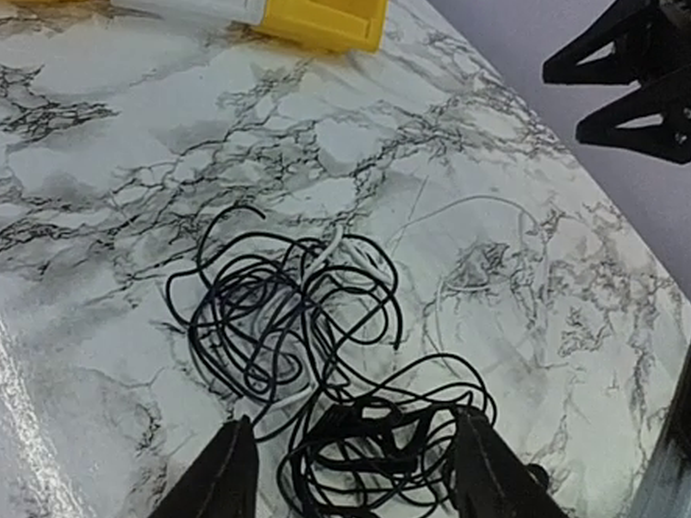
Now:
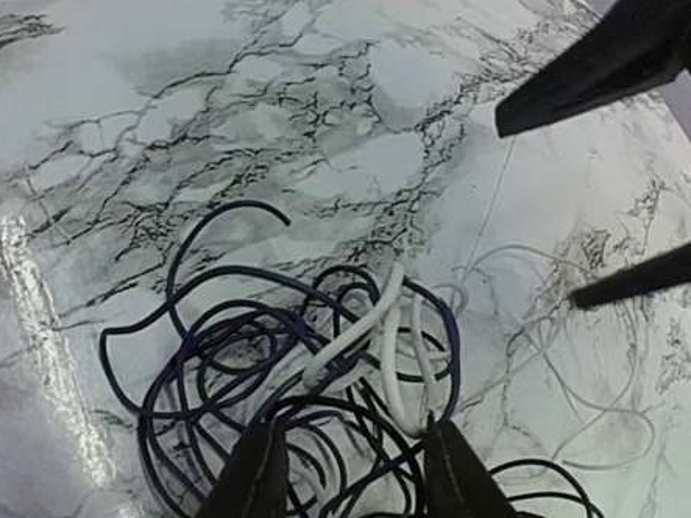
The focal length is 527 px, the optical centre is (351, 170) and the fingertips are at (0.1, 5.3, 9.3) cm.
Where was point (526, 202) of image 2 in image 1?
[434, 222]
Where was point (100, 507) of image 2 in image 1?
[167, 378]
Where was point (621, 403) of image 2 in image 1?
[524, 358]
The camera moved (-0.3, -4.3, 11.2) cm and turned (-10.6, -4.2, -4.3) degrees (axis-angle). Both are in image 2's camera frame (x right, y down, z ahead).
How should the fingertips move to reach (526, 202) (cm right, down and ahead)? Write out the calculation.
In image 1: (434, 222)
Lens distortion: small
Corrected for the turn = (434, 222) rotated by (10.6, 4.2, 4.3) degrees = (473, 132)
Shift in y = 132 - 202 = -70 px
Pixels from centre = 132 - 170 = -38 px
Depth = (focal length * move down - pixels from centre * move ahead) / shift = (527 * (-4.3) - (-38) * 11.2) / (-70) = (-2266.1 - (-425.6)) / (-70) = -1840.5 / (-70) = 26.3 cm
Right of the camera ≈ 9.1 cm
Down from the camera ≈ 1.6 cm
Offset = (right, down, depth) - fingertips = (9.1, 1.6, 26.3) - (0.1, 5.3, 9.3) = (9.0, -3.7, 17.0) cm
Between the fingers? no
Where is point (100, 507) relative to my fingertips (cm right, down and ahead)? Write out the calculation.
In image 1: (167, 378)
Lens distortion: too large to triangulate
Depth ≈ 10.5 cm
Right of the camera ≈ -6.4 cm
Down from the camera ≈ 8.6 cm
Offset = (right, down, depth) - fingertips = (-6.4, 8.6, 10.5) - (0.1, 5.3, 9.3) = (-6.5, 3.3, 1.2) cm
Between the fingers? no
